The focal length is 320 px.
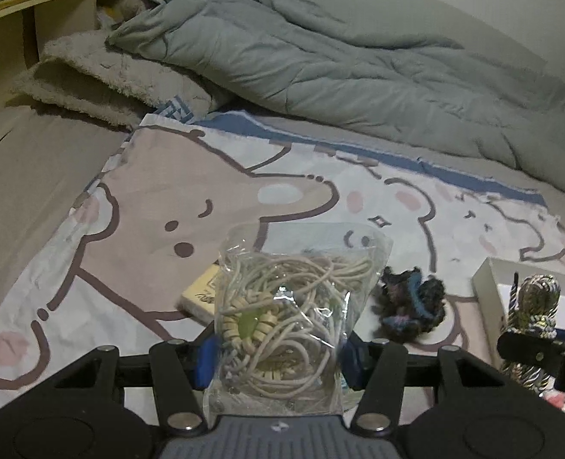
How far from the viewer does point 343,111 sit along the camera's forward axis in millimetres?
683

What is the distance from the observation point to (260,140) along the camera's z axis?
543 mm

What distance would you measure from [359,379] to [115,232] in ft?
1.17

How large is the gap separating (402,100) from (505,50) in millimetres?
816

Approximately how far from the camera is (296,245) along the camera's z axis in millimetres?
405

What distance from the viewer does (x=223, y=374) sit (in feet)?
0.38

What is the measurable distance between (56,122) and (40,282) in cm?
45.6

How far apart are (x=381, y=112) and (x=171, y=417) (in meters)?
0.75

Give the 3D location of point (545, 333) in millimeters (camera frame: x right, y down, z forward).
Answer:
(173, 64, 149)

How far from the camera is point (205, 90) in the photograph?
646 millimetres

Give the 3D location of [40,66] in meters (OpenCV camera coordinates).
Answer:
(-0.551, -0.390, 0.509)

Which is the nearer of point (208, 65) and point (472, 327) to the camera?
point (472, 327)

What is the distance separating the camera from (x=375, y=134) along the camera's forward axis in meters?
0.71

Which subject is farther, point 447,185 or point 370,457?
point 447,185

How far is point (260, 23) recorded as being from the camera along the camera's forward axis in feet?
2.28

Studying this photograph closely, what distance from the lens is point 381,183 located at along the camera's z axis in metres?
0.53

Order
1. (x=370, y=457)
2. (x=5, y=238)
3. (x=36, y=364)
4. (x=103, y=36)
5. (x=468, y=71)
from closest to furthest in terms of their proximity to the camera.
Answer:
(x=370, y=457) → (x=36, y=364) → (x=5, y=238) → (x=103, y=36) → (x=468, y=71)

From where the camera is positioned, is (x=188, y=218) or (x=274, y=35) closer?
(x=188, y=218)

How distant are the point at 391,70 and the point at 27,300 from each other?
38.76 inches

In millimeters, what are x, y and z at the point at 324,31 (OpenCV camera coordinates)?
(126, -590, 818)

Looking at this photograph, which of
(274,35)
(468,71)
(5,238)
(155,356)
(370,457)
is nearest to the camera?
(370,457)

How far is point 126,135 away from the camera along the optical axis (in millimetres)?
557

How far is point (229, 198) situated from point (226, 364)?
1.156 feet
